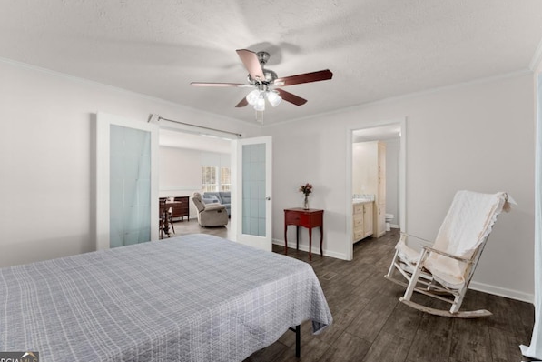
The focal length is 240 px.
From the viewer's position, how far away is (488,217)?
2.18m

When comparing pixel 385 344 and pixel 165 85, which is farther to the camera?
pixel 165 85

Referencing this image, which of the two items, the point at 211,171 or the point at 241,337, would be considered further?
the point at 211,171

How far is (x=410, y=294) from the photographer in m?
2.30

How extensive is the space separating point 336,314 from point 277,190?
279cm

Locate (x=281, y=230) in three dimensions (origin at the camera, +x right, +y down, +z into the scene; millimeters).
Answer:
(215, 977, 4752)

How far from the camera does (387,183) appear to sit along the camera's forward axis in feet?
21.7

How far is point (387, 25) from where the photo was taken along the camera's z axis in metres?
1.75

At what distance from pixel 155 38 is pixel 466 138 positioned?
3.45 metres

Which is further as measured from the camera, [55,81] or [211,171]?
[211,171]

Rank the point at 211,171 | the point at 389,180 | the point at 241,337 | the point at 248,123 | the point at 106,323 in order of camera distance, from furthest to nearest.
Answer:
the point at 211,171
the point at 389,180
the point at 248,123
the point at 241,337
the point at 106,323

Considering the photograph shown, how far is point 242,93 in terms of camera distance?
3.17 meters

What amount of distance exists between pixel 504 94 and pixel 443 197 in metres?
1.29

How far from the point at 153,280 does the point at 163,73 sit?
2.13 meters

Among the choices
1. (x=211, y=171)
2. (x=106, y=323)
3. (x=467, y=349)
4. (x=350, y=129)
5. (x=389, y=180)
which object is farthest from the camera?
(x=211, y=171)

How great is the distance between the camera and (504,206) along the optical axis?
2325mm

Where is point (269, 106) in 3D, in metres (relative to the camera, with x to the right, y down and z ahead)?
(-0.03, -1.17, 3.75)

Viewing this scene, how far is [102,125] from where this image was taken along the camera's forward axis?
2742 mm

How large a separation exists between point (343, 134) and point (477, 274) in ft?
8.05

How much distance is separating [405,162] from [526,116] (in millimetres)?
1212

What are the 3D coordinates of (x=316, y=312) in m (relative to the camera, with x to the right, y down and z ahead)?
(0.32, 0.92, 1.70)

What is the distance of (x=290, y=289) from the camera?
154 cm

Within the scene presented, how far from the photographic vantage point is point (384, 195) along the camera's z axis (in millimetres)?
5772
